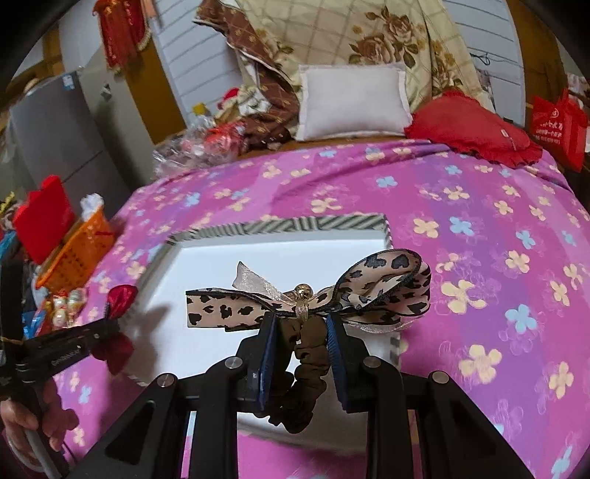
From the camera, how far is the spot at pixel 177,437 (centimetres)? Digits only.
4.7

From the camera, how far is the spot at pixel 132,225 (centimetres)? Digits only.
53.8

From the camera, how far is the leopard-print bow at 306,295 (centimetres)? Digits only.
14.2

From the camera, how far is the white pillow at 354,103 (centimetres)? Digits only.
60.7

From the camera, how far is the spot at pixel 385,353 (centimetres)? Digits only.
16.7

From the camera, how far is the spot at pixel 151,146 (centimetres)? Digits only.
113.3

